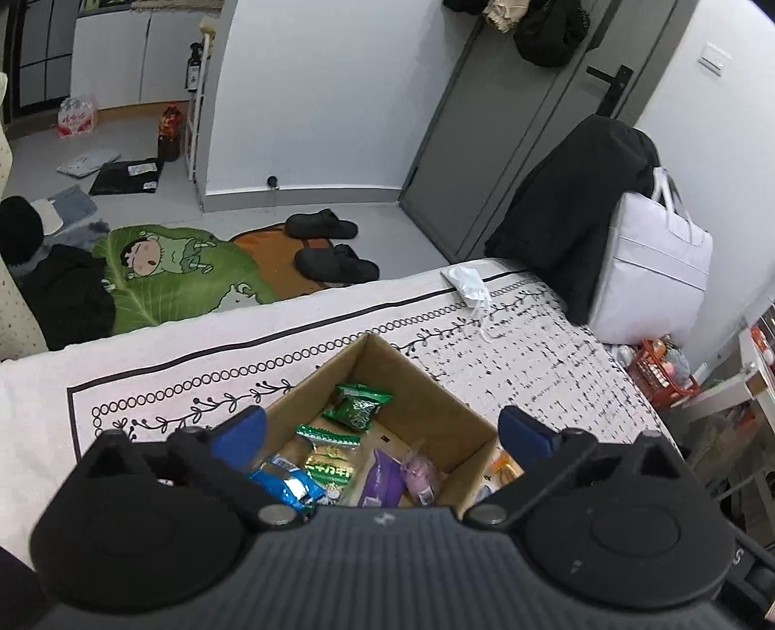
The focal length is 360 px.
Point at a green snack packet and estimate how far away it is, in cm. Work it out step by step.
Location: (359, 403)
Opposite edges: (349, 426), (365, 385)
Span in pixels = sqrt((365 - 349)**2 + (426 - 385)**2) = 44 px
Real span ~ 4.2 cm
Distance from the camera = focal length * real span / span in pixels = 360 * 4.2 / 44 = 34.4 cm
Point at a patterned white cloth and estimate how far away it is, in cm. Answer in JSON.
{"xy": [149, 381], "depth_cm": 31.1}
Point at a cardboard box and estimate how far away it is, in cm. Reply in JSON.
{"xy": [424, 414], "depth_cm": 32.9}
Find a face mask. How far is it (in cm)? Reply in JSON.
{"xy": [461, 276], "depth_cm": 54.2}
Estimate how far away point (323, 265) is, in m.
1.130
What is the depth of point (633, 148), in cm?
47.7
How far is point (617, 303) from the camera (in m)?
0.562
